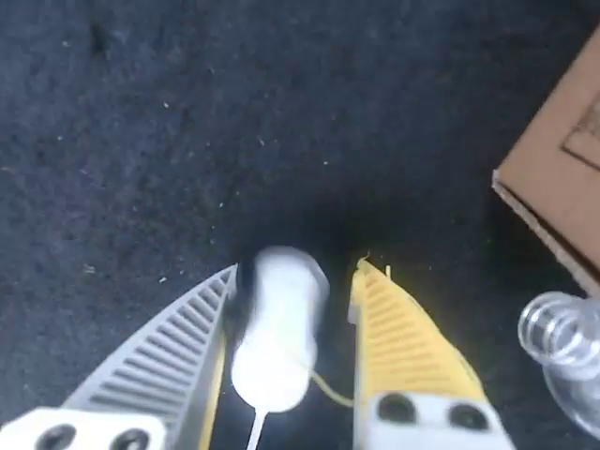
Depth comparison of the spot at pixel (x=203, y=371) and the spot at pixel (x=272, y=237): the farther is the spot at pixel (x=272, y=237).
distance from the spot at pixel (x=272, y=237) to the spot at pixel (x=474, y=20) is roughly 7.6 cm
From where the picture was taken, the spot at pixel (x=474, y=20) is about 10.1 cm away.
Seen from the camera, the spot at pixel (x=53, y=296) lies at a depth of 13.5 cm.
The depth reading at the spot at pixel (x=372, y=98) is 10.9 cm.
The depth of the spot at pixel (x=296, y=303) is 11.9 cm.
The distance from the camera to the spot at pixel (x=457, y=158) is 11.6 cm.
